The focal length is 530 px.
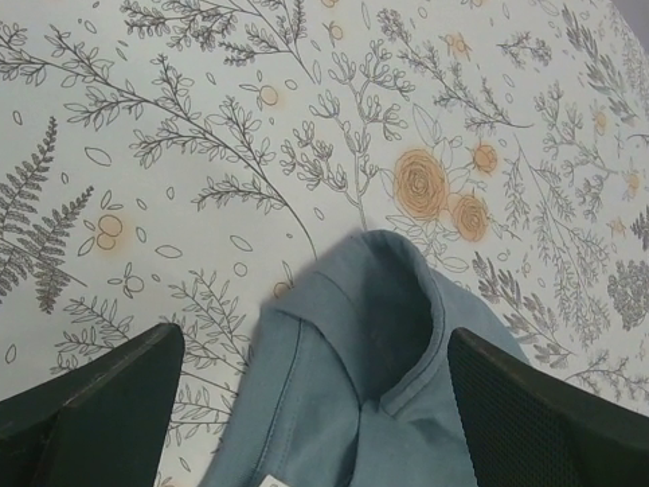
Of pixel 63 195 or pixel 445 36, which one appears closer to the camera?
pixel 63 195

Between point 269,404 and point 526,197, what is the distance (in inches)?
8.35

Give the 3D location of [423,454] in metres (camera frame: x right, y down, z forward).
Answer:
(0.050, 0.106, 0.261)

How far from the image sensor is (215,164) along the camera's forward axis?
0.746 feet

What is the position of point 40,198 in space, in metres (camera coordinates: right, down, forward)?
(-0.103, -0.016, 0.190)

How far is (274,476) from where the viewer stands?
21.6 centimetres

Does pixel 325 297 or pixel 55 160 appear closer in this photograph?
pixel 55 160

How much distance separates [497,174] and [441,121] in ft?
0.171

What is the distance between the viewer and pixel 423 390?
0.222m

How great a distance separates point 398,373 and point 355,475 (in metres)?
0.053

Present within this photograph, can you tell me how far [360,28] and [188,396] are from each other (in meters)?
0.199

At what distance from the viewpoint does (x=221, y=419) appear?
0.217 meters

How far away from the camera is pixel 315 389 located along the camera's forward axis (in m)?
0.236

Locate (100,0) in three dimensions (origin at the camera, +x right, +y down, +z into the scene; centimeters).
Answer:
(-8.8, -9.5, 20.9)

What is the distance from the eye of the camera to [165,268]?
0.212 m

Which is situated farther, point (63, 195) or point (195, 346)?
point (195, 346)

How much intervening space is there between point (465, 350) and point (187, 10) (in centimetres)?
18.5

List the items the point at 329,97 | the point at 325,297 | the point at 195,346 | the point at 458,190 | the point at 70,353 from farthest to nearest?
1. the point at 458,190
2. the point at 329,97
3. the point at 325,297
4. the point at 195,346
5. the point at 70,353

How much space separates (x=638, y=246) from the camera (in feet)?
1.322

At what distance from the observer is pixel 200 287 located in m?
0.218

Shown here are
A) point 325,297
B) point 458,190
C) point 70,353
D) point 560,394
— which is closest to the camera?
point 560,394

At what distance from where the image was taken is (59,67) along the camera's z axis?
19.8 centimetres
